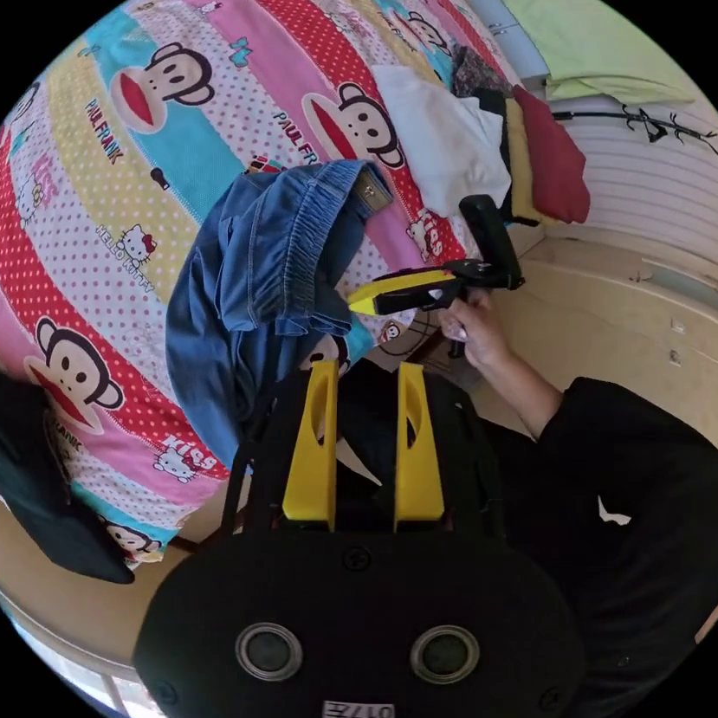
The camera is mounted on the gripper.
Can you tell how far the surface at 356,274 is from the camera? Answer in cm. Round it. Leave out the unit.
36

The surface at 205,180 or the surface at 412,189: which one is nearer the camera?
surface at 205,180

Estimate the camera's range to the surface at 206,351. Answer in cm. Round it. Leave out the unit.
26

Between the surface at 412,189 and the surface at 471,161, how far is it? Answer in cm. Round it. Leave out the unit.
13

Straight-line distance, the surface at 356,274 to the surface at 205,180? Answer in cm. Round it. Leave out the unit.
25

Can you tell how far the surface at 228,191 is from the camera? Answer in cm. Round it. Leave out the unit.
24

Estimate the camera's range to the surface at 410,300. Answer in cm. Round it. Leave out the unit.
22

How far is the surface at 471,161 from where the picture was taken? Answer in cm. Round it. Leave out the unit.
32

